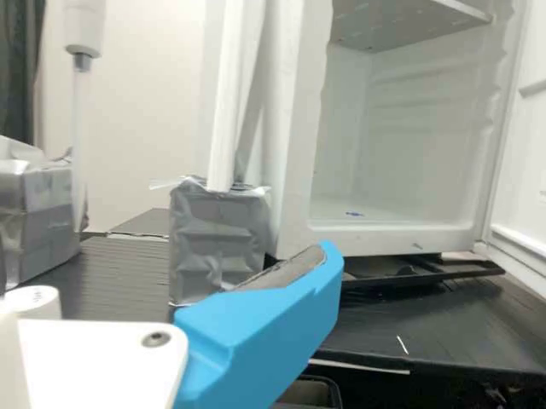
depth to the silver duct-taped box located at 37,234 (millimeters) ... 400
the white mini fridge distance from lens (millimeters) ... 732
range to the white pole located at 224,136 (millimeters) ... 359
